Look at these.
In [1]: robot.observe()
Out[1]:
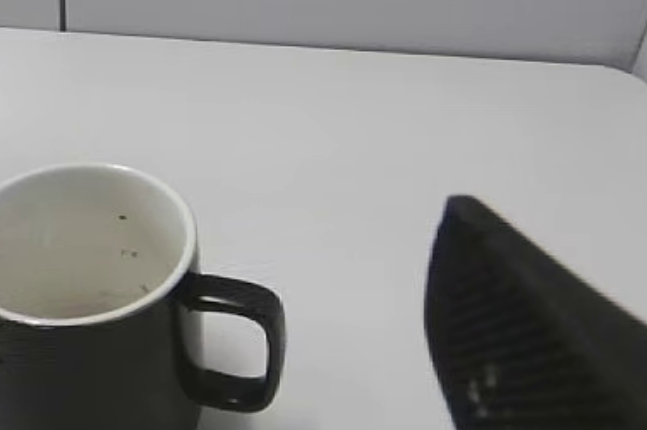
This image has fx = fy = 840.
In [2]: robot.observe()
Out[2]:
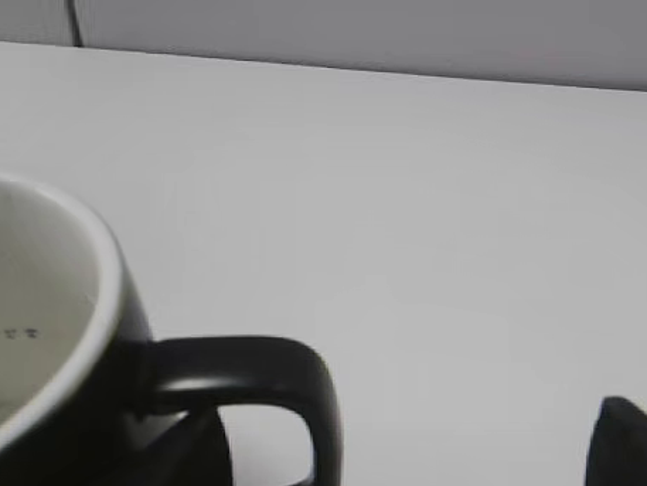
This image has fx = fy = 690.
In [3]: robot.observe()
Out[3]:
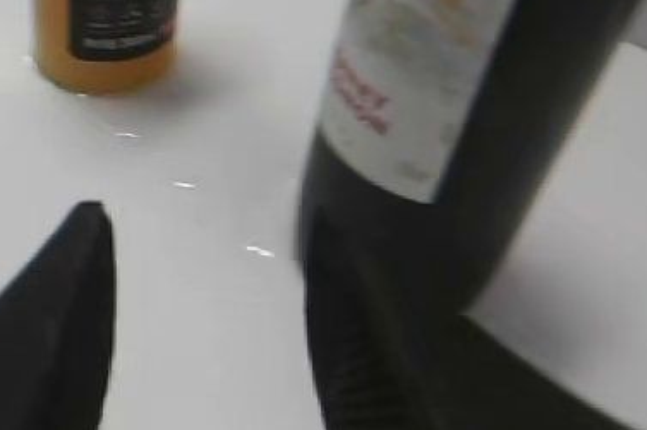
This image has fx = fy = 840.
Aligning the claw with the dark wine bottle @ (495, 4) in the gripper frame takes 5cm right and 2cm up.
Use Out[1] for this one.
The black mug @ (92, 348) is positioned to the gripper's left.
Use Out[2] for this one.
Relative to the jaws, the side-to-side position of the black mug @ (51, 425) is 4cm left.
